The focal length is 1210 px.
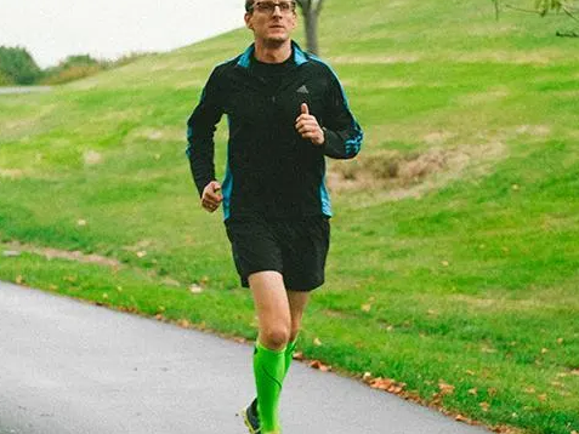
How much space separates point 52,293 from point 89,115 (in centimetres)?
1993

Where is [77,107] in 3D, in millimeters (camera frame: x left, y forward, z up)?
(6163, 35086, 3183)

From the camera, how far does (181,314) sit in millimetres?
12182

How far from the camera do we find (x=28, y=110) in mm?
36525

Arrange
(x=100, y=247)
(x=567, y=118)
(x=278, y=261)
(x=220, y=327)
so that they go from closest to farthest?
1. (x=278, y=261)
2. (x=220, y=327)
3. (x=100, y=247)
4. (x=567, y=118)

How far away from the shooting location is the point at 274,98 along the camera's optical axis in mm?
6376

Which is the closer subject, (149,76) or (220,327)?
(220,327)

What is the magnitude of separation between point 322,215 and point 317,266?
0.28m

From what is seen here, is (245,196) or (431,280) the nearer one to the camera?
(245,196)

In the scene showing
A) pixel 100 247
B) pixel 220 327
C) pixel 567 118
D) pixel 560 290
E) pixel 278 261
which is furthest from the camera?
pixel 567 118

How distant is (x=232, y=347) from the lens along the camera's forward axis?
10.6 meters

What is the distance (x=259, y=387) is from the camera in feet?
21.8

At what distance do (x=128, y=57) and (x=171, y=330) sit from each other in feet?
165

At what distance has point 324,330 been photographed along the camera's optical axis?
11735 mm

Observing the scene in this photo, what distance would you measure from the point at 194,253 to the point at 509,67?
12.7 metres

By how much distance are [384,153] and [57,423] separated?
50.3ft

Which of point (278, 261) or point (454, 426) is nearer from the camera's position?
point (278, 261)

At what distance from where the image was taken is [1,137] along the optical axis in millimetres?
32083

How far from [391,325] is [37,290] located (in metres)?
4.06

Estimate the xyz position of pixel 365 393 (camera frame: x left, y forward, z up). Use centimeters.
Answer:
(-56, 885, -130)

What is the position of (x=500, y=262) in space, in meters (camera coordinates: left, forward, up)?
(-2.78, 15.96, -0.60)

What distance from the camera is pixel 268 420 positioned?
657cm

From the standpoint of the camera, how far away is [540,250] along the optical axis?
638 inches
